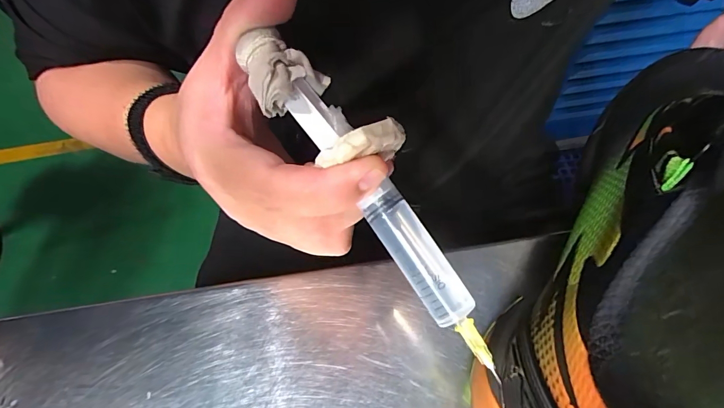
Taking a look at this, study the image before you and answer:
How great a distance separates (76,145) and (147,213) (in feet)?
2.018

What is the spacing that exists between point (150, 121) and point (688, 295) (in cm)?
25.1

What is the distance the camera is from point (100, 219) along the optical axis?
1.219 metres

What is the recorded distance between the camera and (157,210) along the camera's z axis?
1187 millimetres

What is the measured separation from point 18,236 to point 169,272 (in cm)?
52.2

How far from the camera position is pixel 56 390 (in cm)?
18.0

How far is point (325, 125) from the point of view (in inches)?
5.68

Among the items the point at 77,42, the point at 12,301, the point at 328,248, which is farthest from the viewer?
the point at 12,301

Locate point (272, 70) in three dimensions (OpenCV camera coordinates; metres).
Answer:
(-0.034, -0.050, 0.139)

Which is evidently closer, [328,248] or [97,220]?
[328,248]

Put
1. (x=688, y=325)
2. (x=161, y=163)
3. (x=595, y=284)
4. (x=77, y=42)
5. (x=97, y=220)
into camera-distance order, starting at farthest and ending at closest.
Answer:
(x=97, y=220)
(x=77, y=42)
(x=161, y=163)
(x=595, y=284)
(x=688, y=325)

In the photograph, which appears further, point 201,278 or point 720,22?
point 201,278

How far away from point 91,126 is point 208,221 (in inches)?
37.78

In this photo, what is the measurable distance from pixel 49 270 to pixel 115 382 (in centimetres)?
125.1

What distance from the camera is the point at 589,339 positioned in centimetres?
9.9

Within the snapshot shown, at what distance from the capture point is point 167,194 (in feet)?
3.925

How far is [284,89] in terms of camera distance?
13.9cm

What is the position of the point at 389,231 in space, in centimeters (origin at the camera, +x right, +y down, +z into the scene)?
(1.0, 1.1, 14.0)

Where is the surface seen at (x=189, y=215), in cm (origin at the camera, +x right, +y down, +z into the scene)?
(-55.4, 3.7, 118.8)

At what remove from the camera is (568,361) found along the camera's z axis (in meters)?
0.102

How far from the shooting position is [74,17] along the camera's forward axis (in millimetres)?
246

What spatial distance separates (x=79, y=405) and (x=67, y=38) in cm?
23.9

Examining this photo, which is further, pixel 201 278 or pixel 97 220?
pixel 97 220
